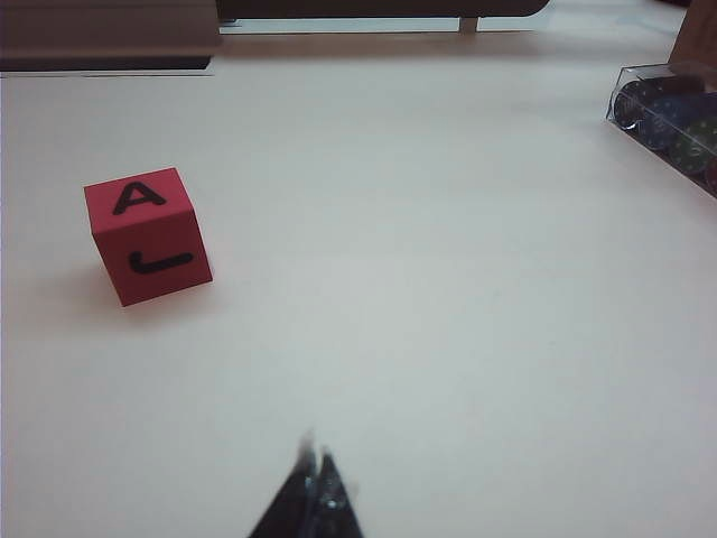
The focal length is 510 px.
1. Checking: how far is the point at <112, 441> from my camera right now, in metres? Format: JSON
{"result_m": 0.220}
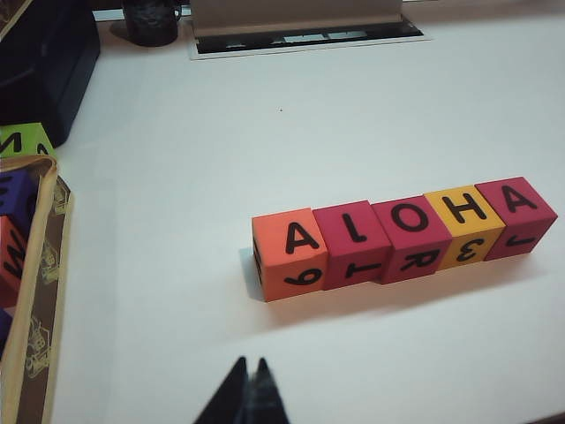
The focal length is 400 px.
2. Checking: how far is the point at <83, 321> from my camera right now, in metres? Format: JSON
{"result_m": 0.322}
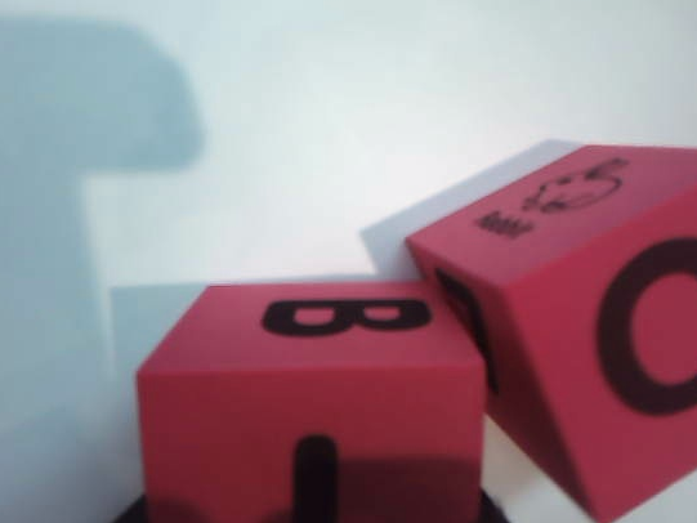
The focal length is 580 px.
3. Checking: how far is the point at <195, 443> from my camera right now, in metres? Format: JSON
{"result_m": 0.079}
